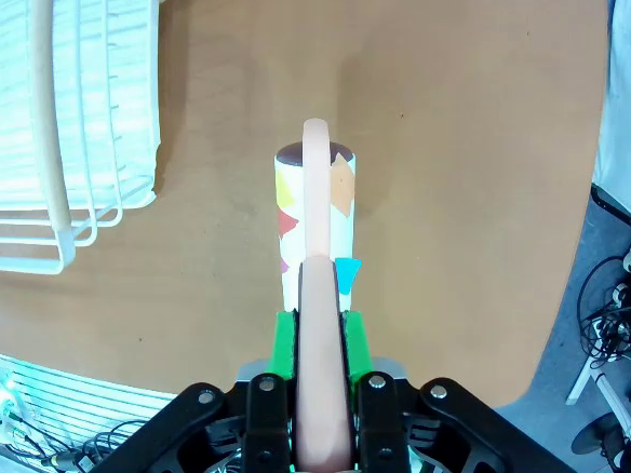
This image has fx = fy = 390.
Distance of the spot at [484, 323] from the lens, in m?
0.374 meters
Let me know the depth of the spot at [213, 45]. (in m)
0.291 meters
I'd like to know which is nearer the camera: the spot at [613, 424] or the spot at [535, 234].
The spot at [535, 234]
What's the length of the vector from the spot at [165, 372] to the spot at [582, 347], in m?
1.848 meters
